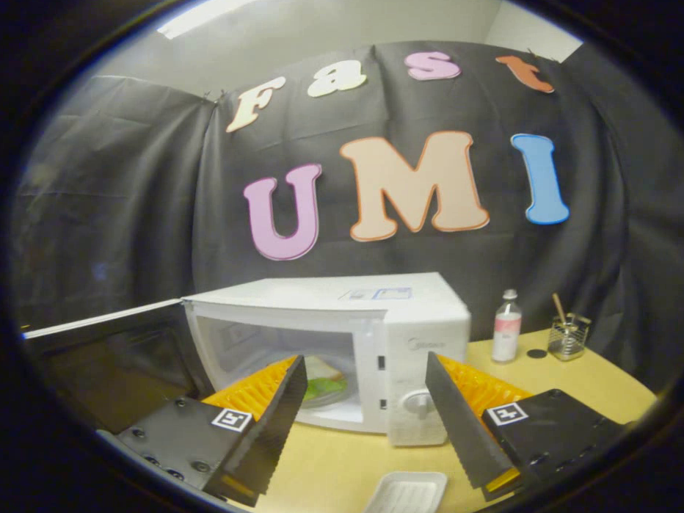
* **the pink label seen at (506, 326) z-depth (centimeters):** 38
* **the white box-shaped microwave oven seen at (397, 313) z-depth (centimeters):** 21
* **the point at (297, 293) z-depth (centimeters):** 35
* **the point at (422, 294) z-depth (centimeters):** 28
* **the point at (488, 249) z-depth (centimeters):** 50
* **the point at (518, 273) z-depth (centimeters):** 47
